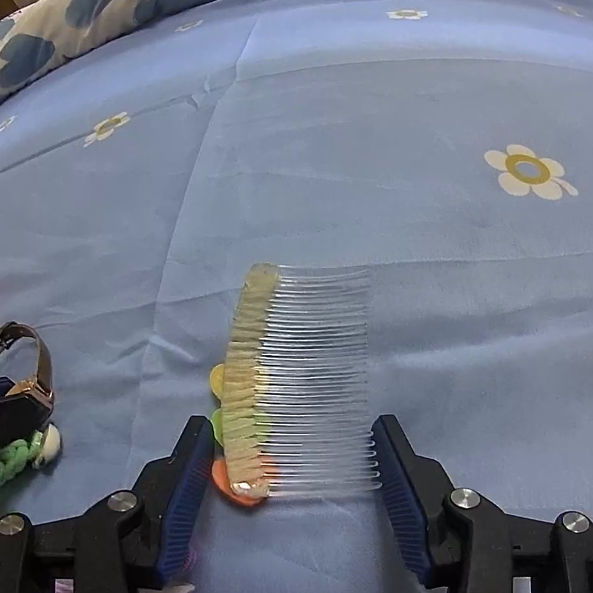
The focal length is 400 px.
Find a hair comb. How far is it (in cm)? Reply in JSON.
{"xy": [300, 378], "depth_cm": 13.5}
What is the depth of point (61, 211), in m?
0.24
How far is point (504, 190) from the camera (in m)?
0.16
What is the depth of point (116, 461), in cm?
13.2
